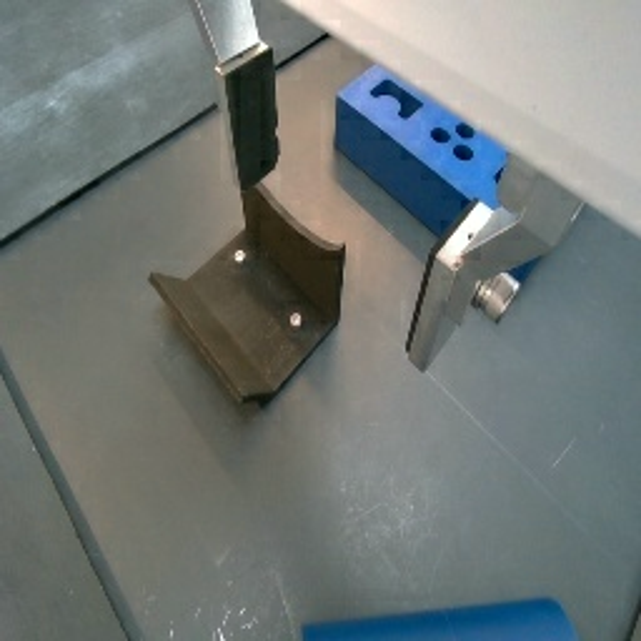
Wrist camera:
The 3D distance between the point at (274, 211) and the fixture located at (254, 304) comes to 0.063m.
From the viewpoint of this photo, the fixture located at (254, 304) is 0.343m away.
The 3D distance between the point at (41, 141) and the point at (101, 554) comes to 0.311m.
